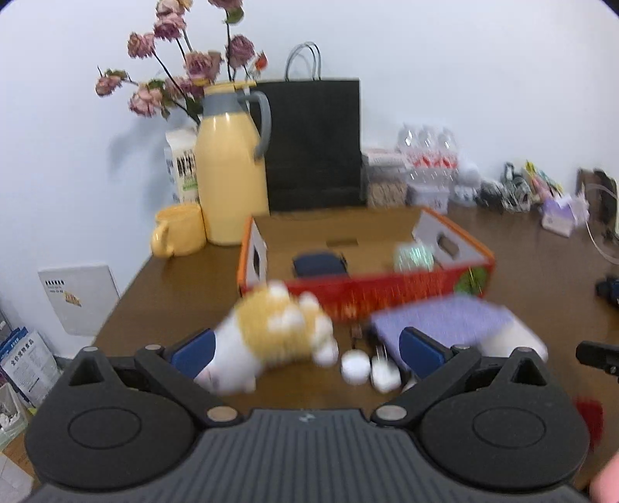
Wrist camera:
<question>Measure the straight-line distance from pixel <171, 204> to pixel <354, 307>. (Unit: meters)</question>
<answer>approximately 0.662 m</answer>
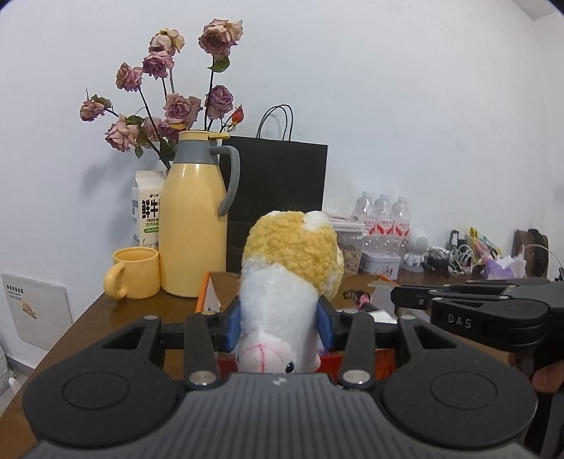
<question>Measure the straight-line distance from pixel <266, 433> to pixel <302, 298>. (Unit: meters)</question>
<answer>approximately 0.086 m</answer>
